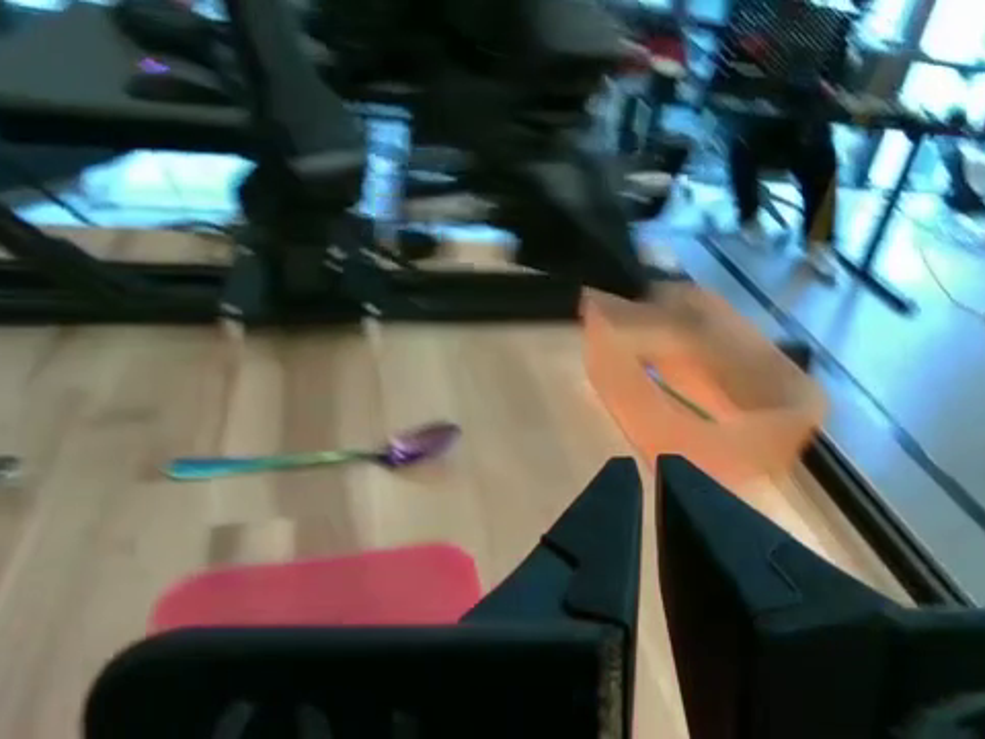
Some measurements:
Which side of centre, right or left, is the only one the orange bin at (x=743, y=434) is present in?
right
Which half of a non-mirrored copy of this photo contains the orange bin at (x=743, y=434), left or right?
right
